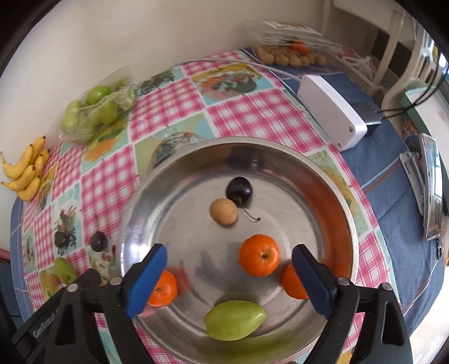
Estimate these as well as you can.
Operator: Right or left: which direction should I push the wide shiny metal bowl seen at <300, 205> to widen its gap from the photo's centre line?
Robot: right
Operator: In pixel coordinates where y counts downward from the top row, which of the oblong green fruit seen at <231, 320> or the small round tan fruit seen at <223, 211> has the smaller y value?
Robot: the small round tan fruit
